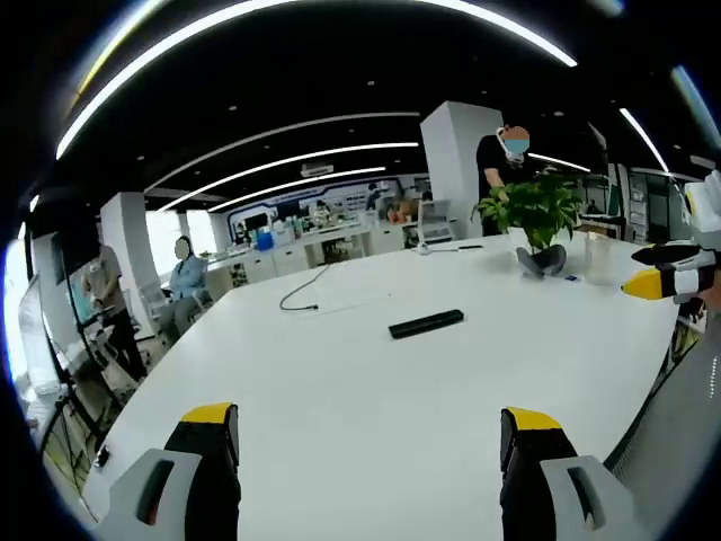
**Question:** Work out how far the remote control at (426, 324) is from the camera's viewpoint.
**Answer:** About 447 mm.

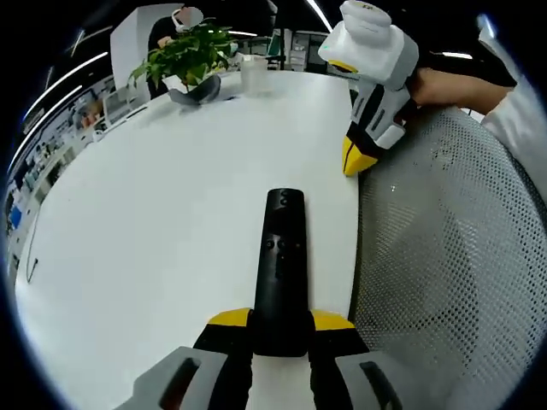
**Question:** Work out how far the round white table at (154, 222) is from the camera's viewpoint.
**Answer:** About 170 mm.

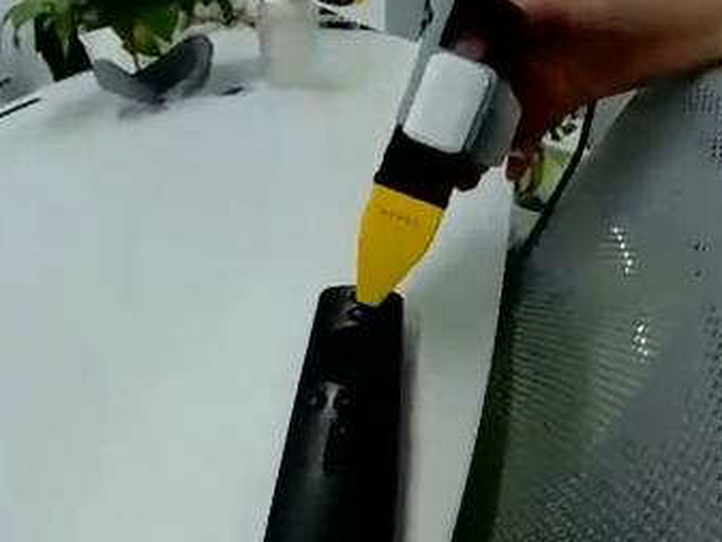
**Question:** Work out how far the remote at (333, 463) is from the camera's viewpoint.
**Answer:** About 122 mm.

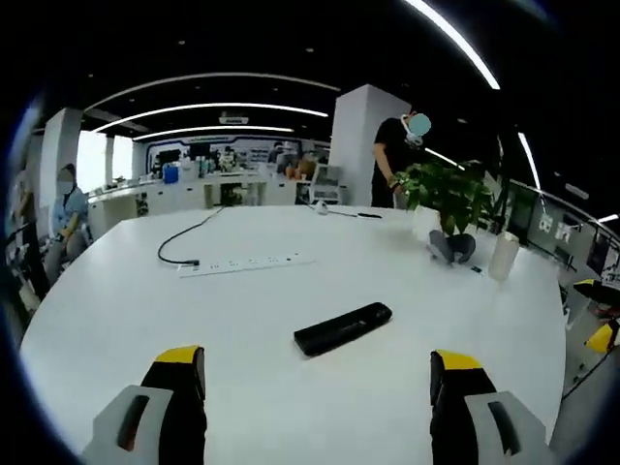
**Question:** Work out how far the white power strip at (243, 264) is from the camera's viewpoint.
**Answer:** About 412 mm.

